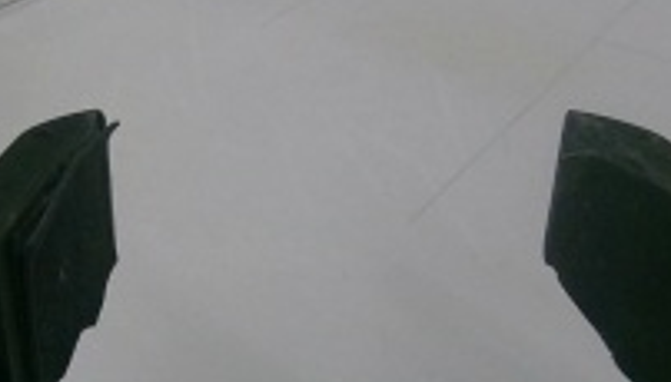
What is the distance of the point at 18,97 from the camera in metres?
0.270

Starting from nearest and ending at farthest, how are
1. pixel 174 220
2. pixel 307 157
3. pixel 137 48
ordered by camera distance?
1. pixel 174 220
2. pixel 307 157
3. pixel 137 48

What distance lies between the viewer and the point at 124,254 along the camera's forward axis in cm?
21.0

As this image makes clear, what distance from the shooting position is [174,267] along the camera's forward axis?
20.6cm

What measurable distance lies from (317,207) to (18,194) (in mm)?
153

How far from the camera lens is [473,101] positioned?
0.268 metres

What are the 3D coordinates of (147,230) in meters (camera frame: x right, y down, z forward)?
(-0.057, 0.012, 0.217)

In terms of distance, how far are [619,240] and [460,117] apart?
0.577 feet

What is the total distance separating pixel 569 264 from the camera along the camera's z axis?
0.323ft

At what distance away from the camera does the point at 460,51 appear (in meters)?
0.293

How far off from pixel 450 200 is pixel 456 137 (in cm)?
3.2

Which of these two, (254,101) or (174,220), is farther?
(254,101)

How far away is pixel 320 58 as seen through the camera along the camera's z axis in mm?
290

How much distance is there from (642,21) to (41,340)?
0.298 meters

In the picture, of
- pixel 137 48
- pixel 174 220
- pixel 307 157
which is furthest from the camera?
pixel 137 48

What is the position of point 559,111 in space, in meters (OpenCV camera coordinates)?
(0.079, -0.029, 0.264)

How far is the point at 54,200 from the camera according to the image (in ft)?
0.252

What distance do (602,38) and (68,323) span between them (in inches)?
10.67

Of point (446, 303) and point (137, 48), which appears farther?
point (137, 48)

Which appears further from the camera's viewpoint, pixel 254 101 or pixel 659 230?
pixel 254 101

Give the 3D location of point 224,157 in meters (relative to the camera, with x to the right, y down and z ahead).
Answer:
(-0.038, -0.011, 0.242)

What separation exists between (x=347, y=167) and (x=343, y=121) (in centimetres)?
2.6

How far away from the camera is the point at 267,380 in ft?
0.589
